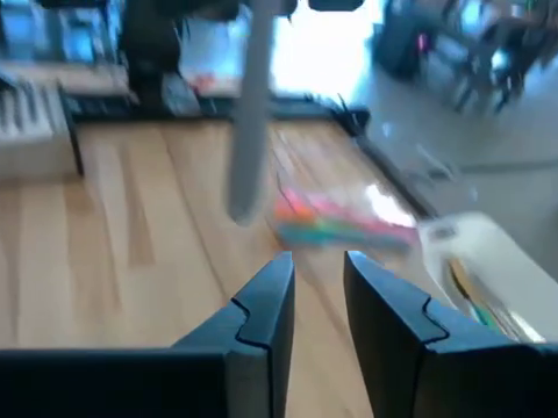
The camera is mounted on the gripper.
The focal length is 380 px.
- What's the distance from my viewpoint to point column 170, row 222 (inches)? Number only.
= 18.7
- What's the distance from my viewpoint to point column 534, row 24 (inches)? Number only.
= 115.9
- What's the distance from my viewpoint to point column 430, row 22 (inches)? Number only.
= 129.5
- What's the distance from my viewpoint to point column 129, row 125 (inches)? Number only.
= 23.8
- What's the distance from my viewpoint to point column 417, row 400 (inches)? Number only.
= 2.5
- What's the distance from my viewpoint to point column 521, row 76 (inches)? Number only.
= 130.1
